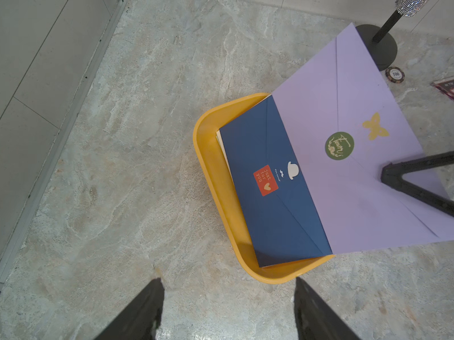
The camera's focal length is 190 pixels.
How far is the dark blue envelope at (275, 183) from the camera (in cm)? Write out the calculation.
Physical size ≈ 10.6 cm
Edges: (238, 198), (301, 174)
Size in pixels = √((301 - 238)² + (198 - 174)²) = 67 px
Depth = focal length · physical size / size in pixels = 190 · 10.6 / 67 = 30.1 cm
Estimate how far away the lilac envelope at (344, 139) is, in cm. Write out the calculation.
Physical size ≈ 22.6 cm
Edges: (303, 66), (403, 245)
Size in pixels = √((403 - 303)² + (245 - 66)²) = 205 px
Depth = focal length · physical size / size in pixels = 190 · 22.6 / 205 = 20.9 cm
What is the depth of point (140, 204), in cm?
30.4
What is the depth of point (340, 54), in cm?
22.5
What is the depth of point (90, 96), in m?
0.35
